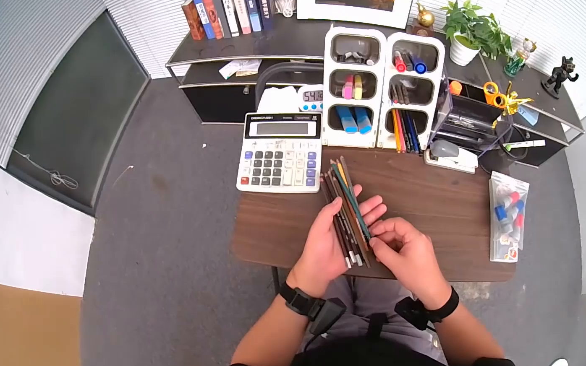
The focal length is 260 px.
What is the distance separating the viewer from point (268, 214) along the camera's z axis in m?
0.475

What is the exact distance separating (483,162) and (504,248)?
202 millimetres

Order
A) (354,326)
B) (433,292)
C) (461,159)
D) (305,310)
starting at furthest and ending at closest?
(354,326), (461,159), (305,310), (433,292)

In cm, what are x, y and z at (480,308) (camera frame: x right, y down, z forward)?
(93.8, 63.7, 94.6)

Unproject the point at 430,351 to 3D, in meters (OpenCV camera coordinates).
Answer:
(0.317, 0.401, 0.452)

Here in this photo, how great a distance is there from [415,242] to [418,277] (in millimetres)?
53

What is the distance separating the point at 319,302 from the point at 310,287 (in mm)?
31

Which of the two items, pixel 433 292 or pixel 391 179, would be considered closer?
pixel 433 292

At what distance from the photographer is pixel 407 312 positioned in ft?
1.167

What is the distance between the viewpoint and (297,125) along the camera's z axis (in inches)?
20.09

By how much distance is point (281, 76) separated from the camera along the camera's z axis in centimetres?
111.1

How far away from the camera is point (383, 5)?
0.892 meters

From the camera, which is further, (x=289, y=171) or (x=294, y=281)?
(x=289, y=171)

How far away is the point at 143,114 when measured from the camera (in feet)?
5.413

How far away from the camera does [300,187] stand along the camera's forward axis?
47.4 centimetres

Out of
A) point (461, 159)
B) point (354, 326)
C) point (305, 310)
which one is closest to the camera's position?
point (305, 310)

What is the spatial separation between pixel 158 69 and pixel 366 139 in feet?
6.085

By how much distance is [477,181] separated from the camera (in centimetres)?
45.1

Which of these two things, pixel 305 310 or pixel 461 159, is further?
pixel 461 159

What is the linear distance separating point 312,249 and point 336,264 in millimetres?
50

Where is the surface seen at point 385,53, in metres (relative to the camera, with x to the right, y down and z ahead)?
(0.153, -0.227, 0.387)

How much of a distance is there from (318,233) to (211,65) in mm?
1141

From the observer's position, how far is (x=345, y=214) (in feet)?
1.380
